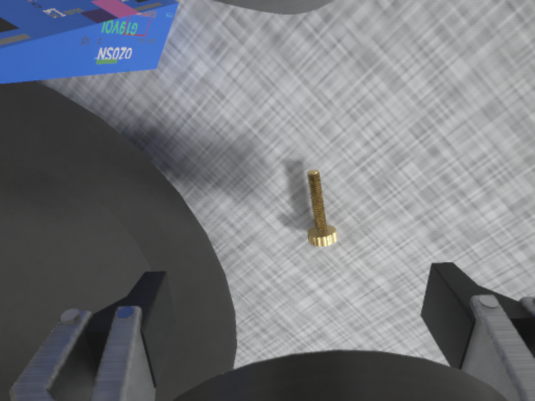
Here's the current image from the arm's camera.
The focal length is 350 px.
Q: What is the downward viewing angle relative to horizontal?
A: 65°
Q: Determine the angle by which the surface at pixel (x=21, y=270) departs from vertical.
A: 90°
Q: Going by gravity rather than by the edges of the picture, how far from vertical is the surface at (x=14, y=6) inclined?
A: 14°
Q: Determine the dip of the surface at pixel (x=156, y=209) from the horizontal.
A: 24°
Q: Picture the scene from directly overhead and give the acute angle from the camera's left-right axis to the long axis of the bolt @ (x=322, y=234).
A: 79°
